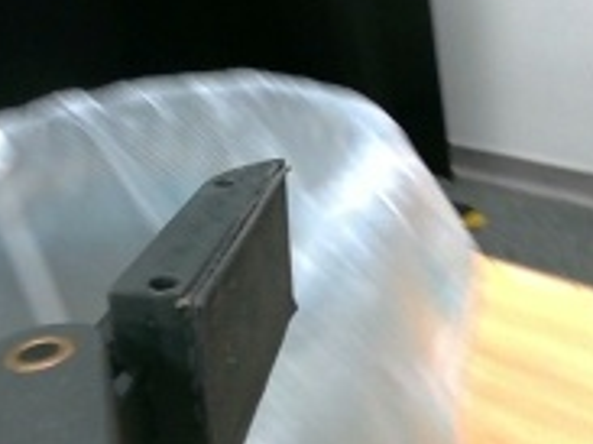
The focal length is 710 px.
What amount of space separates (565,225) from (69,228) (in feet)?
5.08

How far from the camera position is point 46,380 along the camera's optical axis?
2.69 inches

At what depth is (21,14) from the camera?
1342 mm

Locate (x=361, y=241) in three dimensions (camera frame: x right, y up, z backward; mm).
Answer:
(17, -5, -181)

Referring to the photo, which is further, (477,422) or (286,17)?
(286,17)

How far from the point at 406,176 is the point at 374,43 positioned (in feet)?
4.90

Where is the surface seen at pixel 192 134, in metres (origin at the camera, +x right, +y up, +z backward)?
(-0.045, 0.040, -0.333)

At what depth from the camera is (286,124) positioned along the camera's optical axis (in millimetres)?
302

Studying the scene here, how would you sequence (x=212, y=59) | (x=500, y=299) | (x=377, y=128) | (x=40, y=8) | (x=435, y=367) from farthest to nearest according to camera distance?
(x=212, y=59)
(x=40, y=8)
(x=500, y=299)
(x=377, y=128)
(x=435, y=367)

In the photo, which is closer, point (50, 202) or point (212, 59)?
point (50, 202)

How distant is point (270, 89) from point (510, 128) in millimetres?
1677

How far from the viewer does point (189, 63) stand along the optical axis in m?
1.57

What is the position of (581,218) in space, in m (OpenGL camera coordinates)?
(0.717, 0.004, -1.690)

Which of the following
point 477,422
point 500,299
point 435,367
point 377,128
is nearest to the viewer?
point 435,367

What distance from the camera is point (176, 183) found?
346 millimetres

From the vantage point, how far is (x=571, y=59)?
5.229 ft

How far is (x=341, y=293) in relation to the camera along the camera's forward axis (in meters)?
0.17

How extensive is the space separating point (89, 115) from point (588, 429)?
0.35m

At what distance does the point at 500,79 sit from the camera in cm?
179.4

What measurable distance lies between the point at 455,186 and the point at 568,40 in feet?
1.88

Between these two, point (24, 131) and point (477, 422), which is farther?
point (477, 422)

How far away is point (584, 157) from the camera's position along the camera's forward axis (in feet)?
5.63

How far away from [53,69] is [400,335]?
1349 millimetres
